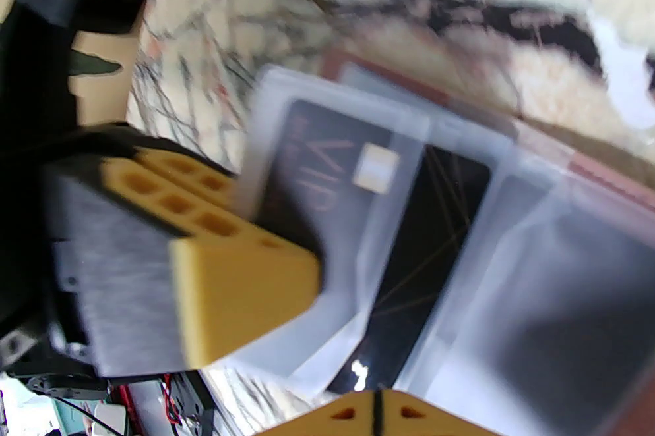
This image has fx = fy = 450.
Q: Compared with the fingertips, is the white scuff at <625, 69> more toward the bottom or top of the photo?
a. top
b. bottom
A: a.
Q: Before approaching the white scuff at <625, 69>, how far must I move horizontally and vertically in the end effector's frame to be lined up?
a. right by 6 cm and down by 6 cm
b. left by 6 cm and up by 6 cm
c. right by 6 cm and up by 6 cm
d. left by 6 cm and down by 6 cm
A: c.
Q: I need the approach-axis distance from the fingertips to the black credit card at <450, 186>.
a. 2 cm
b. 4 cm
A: b.
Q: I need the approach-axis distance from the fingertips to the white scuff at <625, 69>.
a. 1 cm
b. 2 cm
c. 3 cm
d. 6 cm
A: c.
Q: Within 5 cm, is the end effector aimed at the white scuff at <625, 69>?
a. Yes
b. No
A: b.
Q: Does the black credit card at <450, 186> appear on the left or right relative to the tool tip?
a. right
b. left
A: a.
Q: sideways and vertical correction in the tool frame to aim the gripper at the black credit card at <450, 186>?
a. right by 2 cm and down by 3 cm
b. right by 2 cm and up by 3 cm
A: b.
